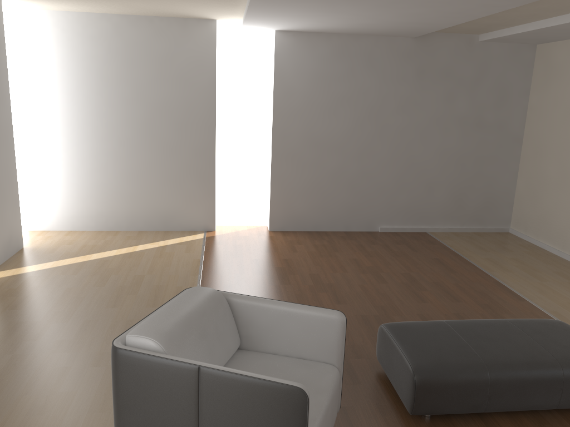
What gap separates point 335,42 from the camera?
6.06 metres

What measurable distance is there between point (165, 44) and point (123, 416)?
4.71 meters

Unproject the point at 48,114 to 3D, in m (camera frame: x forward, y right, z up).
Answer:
(5.85, -2.80, 1.17)

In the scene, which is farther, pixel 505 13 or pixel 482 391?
pixel 505 13

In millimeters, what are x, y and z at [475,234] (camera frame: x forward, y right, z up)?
(6747, 2606, -285)

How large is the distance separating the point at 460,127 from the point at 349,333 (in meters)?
3.89

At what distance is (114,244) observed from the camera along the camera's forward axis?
5.68m

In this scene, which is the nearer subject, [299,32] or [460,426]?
[460,426]

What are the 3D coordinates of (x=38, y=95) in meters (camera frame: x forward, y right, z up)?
(5.78, -2.89, 1.38)

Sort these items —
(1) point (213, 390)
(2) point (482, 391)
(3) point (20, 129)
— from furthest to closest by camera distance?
(3) point (20, 129), (2) point (482, 391), (1) point (213, 390)

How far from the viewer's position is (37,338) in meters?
3.50

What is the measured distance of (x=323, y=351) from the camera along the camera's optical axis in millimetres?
2587

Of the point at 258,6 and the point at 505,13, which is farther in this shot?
the point at 505,13

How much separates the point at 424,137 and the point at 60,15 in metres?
4.64

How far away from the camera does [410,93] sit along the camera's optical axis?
20.7 ft

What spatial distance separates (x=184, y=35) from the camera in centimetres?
583

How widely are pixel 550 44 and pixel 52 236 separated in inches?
257

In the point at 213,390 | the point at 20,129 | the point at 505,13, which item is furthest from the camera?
the point at 20,129

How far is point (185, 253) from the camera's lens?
549cm

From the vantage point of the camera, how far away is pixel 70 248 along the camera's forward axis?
5.49 meters

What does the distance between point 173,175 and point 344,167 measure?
219 cm

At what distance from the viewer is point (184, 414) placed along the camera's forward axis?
2.06 m

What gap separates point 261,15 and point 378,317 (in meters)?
3.11
